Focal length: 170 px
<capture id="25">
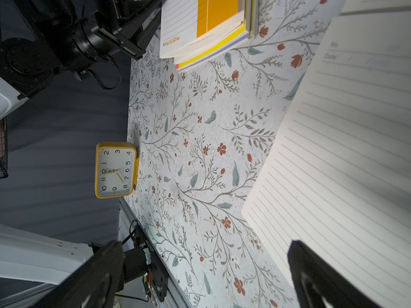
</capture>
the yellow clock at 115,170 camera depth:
0.489 m
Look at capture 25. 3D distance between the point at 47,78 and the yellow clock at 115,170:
0.282 m
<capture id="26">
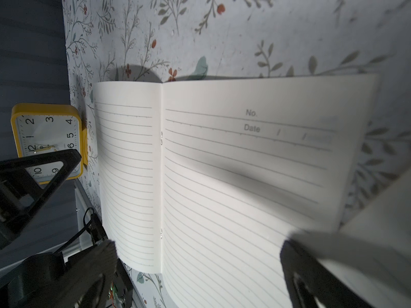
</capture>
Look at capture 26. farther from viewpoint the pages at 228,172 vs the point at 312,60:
the pages at 228,172
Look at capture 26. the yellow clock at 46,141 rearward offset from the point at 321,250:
0.231 m
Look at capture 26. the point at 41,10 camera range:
0.351 m
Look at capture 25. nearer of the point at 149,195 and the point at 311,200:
the point at 311,200
